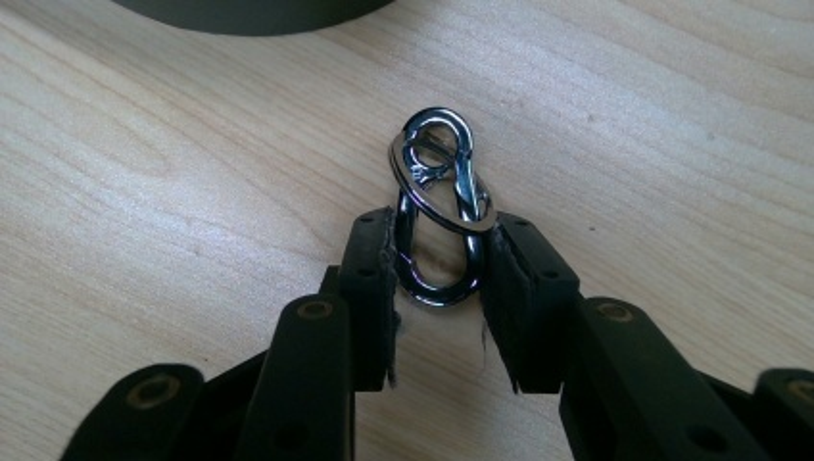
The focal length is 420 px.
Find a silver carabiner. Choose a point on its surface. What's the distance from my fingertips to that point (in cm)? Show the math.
Where the fingertips would meet: at (439, 254), depth ≈ 11.2 cm
Silver carabiner: at (419, 175), depth ≈ 9.0 cm
Ahead = object depth − fingertip depth = 9.0 − 11.2 = -2.2 cm
Right of the fingertips ≈ -0.6 cm
Down from the fingertips ≈ -1.8 cm
Total distance = √(ahead² + right² + down²) = √((-2.2)² + (-0.6)² + (-1.8)²) = 2.9 cm
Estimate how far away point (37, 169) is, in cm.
10.7
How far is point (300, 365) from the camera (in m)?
0.06
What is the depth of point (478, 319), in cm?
11.4
